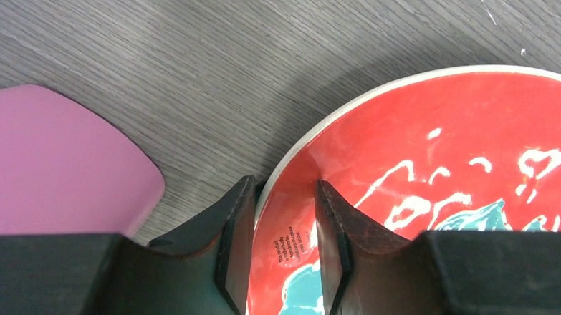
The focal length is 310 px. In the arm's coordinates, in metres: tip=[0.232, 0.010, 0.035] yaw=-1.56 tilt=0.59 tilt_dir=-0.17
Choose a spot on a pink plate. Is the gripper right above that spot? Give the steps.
Pink plate: at (456, 150)
Going straight down, the gripper lands at: (284, 185)
Error right in the image ≈ 0.087 m
Error up in the image ≈ 0.015 m
Image right, in the arm's axes = (cos(yaw), sin(yaw)) = (cos(-1.56), sin(-1.56)) = (0.011, -1.000)
Image up, in the arm's axes = (-sin(yaw), cos(yaw)) = (1.000, 0.011)
Move = error right × image right + error up × image up = 0.087 × (0.011, -1.000) + 0.015 × (1.000, 0.011) = (0.016, -0.087) m
New position = tip + move = (0.232, 0.010) + (0.016, -0.087) = (0.248, -0.077) m
Length of the move = √(0.016² + (-0.087)²) = 0.088 m
Lined up (within 0.02 m)? 0.088 ≥ 0.02, so no
